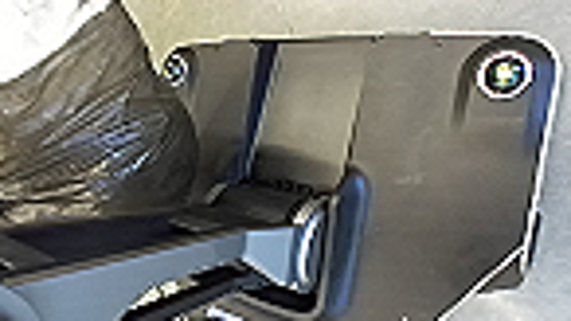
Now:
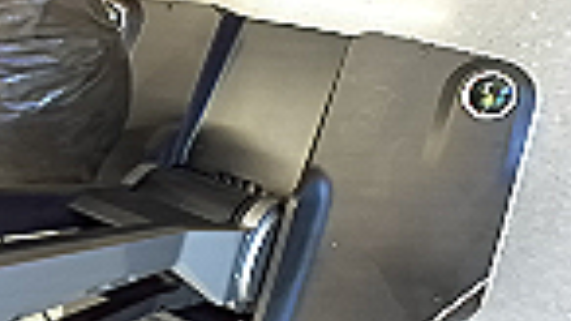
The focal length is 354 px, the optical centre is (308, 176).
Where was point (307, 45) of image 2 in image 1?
[334, 54]
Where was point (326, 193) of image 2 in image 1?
[364, 188]
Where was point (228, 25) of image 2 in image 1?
[266, 51]
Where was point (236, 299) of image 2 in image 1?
[298, 281]
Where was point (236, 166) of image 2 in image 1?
[290, 173]
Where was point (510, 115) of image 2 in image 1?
[526, 91]
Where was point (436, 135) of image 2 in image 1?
[457, 120]
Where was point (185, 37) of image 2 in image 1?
[233, 71]
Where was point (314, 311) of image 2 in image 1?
[368, 287]
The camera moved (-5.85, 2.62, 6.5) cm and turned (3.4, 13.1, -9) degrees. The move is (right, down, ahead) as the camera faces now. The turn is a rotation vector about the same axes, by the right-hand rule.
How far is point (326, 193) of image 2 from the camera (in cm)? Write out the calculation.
Same point in image 1: (364, 188)
Lens distortion: small
Without the rotation = (364, 188) rotated by (-3.4, -13.1, 9) degrees = (279, 211)
Parallax in x = 279 - 326 = -47 px
Pixels from centre = 279 - 308 = -29 px
Depth = (focal length * move right - pixels from centre * move ahead) / parallax = (354 * (-5.85) - (-29) * 6.5) / (-47) = (-2070.9 - (-188.5)) / (-47) = -1882.4 / (-47) = 40.1 cm
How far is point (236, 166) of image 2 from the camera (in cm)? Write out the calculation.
Same point in image 1: (290, 173)
Lens distortion: small
Without the rotation = (290, 173) rotated by (-3.4, -13.1, 9) degrees = (206, 185)
Parallax in x = 206 - 236 = -30 px
Pixels from centre = 206 - 308 = -102 px
Depth = (focal length * move right - pixels from centre * move ahead) / parallax = (354 * (-5.85) - (-102) * 6.5) / (-30) = (-2070.9 - (-663)) / (-30) = -1407.9 / (-30) = 46.9 cm
